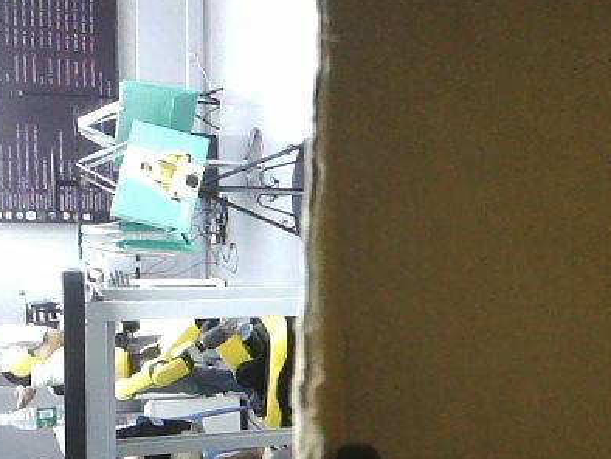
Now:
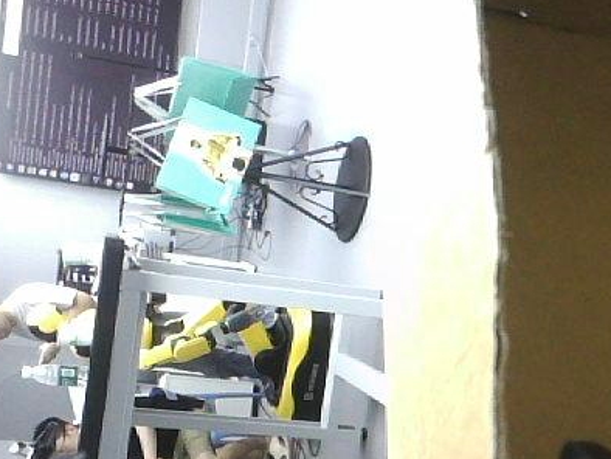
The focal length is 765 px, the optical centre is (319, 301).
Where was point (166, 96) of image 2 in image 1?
[111, 122]
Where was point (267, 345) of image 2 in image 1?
[246, 357]
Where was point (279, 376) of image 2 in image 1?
[263, 386]
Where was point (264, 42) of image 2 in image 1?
[203, 57]
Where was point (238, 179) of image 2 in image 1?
[193, 195]
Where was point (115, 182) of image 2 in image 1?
[72, 215]
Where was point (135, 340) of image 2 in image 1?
[109, 372]
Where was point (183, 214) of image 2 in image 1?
[144, 238]
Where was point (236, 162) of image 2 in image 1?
[189, 179]
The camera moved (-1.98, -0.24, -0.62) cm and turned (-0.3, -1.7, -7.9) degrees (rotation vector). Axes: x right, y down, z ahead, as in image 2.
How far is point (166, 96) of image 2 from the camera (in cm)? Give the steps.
Same point in image 1: (111, 122)
Lens distortion: small
Without the rotation = (111, 122) rotated by (0.3, 1.7, 7.9) degrees = (161, 94)
Disparity in x = 161 - 166 = -5 px, too small to triangulate
Depth ≈ 373.6 cm
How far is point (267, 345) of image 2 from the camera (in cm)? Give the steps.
Same point in image 1: (246, 357)
Lens distortion: small
Without the rotation = (246, 357) rotated by (0.3, 1.7, 7.9) degrees = (262, 344)
Disparity in x = 262 - 267 = -5 px, too small to triangulate
Depth ≈ 351.6 cm
